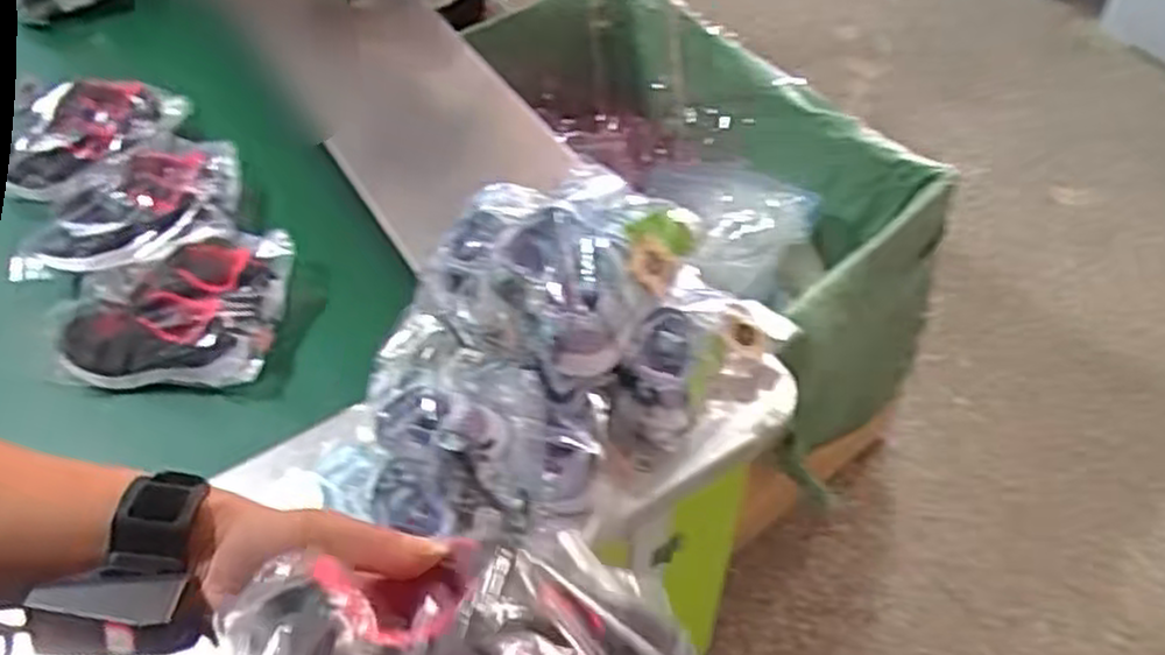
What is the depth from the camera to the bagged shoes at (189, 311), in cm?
93.1
